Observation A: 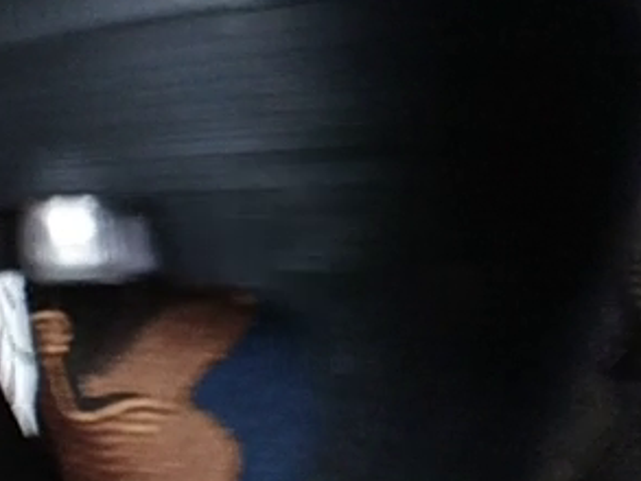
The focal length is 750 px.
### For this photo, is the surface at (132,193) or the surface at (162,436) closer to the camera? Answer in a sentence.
When the surface at (132,193) and the surface at (162,436) are compared by distance to the camera, the closer is the surface at (132,193).

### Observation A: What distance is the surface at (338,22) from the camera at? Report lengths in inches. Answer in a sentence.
Relative to the camera, the surface at (338,22) sits at a depth of 1.1in.

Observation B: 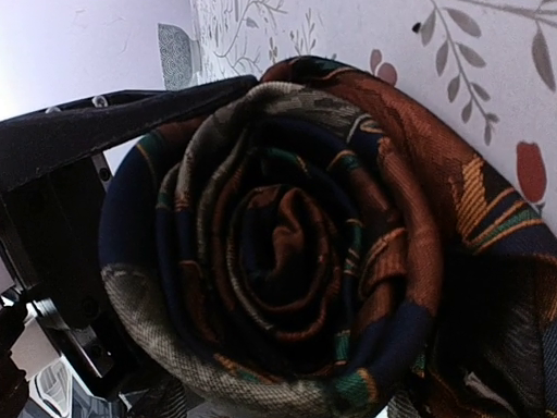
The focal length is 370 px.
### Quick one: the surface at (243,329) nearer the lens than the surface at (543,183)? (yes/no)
No

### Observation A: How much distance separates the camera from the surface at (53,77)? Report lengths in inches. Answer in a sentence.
Along the camera's viewing axis, the surface at (53,77) is 1.2in out.

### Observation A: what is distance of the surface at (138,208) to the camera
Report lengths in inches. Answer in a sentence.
Along the camera's viewing axis, the surface at (138,208) is 1.3in out.

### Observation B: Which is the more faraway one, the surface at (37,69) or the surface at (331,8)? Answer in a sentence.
Comparing how far the surface at (37,69) and the surface at (331,8) are from the camera, the farther is the surface at (37,69).

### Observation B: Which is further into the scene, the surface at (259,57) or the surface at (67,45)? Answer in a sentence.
In terms of distance to the camera, between the surface at (259,57) and the surface at (67,45) the larger belongs to the surface at (67,45).

